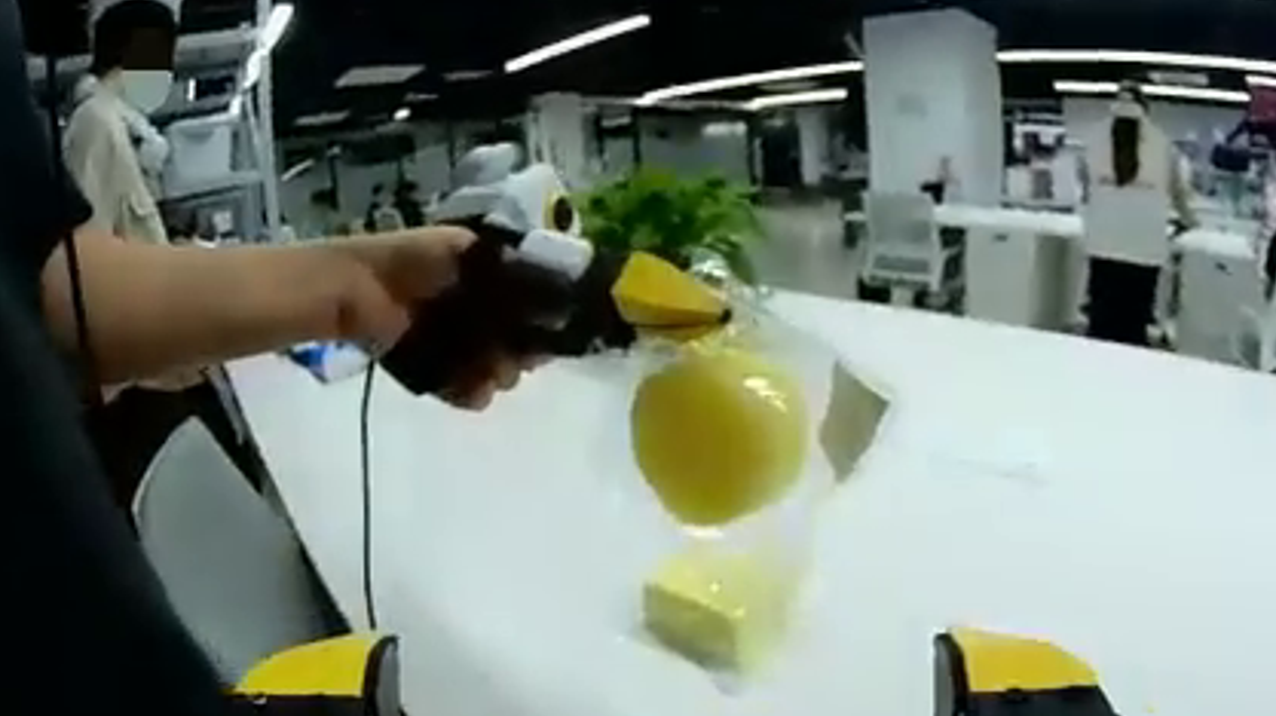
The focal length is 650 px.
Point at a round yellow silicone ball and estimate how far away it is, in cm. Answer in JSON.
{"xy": [717, 432], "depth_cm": 26.7}
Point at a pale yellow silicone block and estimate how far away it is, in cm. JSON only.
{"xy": [717, 604], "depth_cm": 40.2}
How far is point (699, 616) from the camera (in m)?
0.407
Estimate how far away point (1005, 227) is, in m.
2.854
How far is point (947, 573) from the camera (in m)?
0.463
